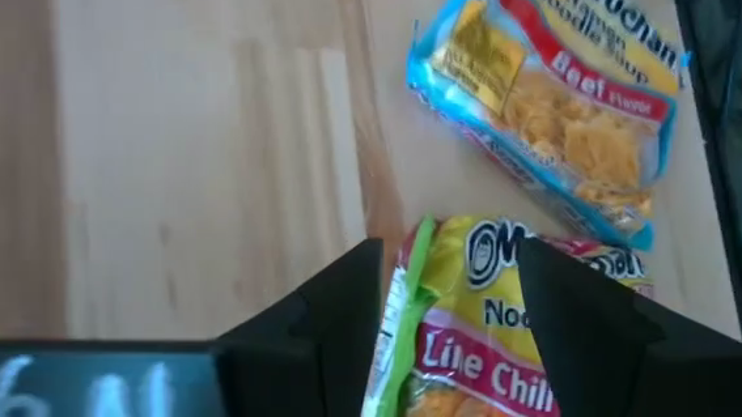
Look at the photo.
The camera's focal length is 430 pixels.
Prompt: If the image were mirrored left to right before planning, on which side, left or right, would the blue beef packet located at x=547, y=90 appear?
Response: left

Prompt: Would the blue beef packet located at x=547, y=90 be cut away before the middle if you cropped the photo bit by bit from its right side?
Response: yes

